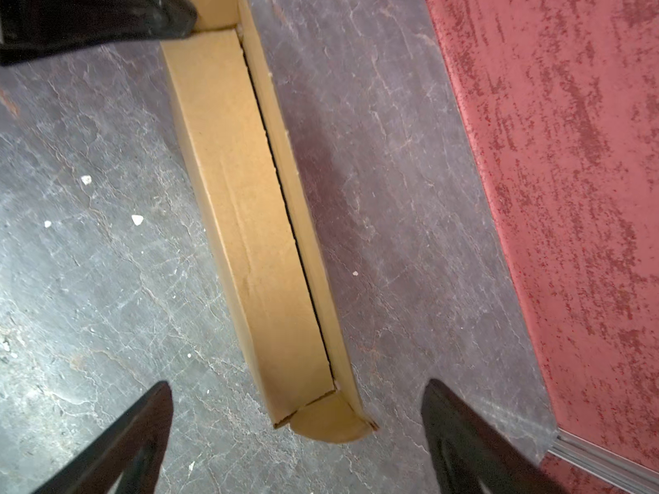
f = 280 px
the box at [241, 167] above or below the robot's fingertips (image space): above
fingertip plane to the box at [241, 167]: 0.08 metres
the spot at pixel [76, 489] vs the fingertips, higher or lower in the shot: lower
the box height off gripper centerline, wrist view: 0.05 metres up
